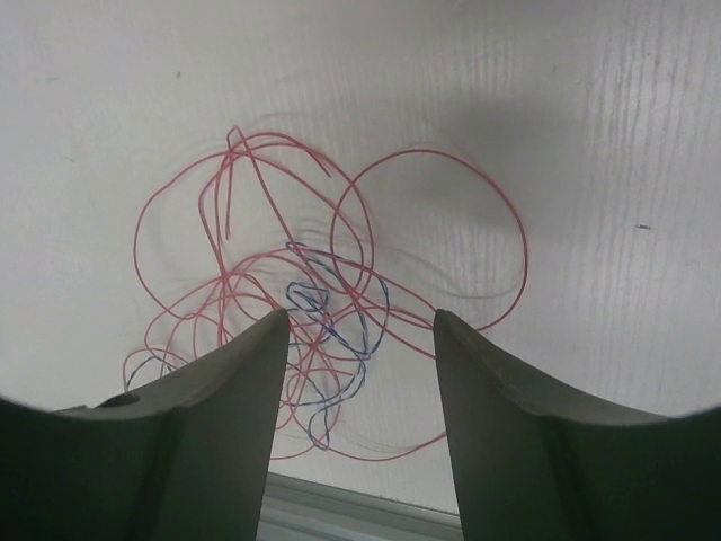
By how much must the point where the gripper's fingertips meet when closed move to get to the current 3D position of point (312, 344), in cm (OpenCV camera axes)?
(-2.6, 2.0, 9.6)

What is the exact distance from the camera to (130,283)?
0.28 m

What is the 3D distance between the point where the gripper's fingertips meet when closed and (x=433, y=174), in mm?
77

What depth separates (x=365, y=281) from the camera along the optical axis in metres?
0.22

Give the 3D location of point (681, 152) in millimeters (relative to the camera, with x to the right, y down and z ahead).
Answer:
(111, -43, 152)

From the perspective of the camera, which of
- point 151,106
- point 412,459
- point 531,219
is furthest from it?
point 412,459

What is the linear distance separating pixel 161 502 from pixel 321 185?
0.16 m

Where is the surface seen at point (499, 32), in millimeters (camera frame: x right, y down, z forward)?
(49, -88, 156)

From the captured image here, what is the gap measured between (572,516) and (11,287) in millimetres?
399

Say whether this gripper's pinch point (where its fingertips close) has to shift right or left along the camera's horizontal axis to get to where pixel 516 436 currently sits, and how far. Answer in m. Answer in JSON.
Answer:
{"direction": "right", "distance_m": 0.027}

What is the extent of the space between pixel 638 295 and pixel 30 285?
0.38 metres

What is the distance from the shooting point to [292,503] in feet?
1.04

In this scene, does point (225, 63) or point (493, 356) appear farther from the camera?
point (225, 63)

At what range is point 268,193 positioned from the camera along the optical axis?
8.55 inches

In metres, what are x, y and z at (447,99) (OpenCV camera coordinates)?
(0.034, -0.069, 0.171)

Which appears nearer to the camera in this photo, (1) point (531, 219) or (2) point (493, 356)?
(2) point (493, 356)

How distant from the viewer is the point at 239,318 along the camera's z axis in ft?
0.85

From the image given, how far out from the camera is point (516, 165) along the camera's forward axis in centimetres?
17.2

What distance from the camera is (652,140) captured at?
15.3 cm

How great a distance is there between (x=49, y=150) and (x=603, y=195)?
0.30m

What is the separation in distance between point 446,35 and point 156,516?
17.1 centimetres

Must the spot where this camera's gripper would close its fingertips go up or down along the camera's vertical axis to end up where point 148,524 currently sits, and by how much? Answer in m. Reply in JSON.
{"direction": "down", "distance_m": 0.018}

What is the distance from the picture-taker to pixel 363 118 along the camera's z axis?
0.610ft

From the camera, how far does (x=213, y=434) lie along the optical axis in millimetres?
80

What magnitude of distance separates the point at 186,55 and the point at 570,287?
7.94 inches

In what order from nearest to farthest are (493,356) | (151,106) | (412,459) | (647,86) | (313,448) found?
(493,356) < (647,86) < (151,106) < (412,459) < (313,448)

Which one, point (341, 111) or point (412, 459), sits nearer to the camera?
point (341, 111)
